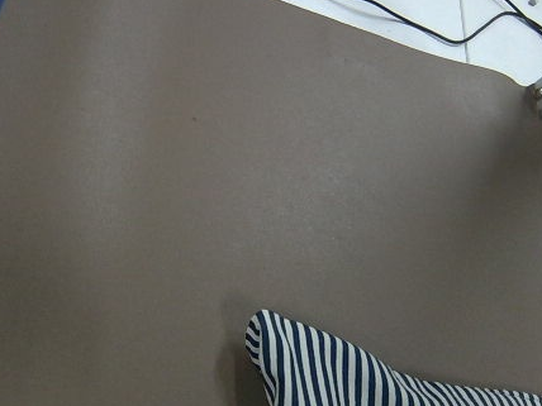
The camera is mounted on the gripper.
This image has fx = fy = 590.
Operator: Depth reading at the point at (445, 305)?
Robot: 0.342m
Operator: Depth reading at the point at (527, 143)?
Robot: 0.433m
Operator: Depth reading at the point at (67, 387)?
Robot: 0.244m
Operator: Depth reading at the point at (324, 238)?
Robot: 0.330m
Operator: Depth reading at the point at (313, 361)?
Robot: 0.281m
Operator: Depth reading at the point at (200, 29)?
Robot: 0.363m
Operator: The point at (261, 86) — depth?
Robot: 0.362m
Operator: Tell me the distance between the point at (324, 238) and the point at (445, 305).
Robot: 0.079m
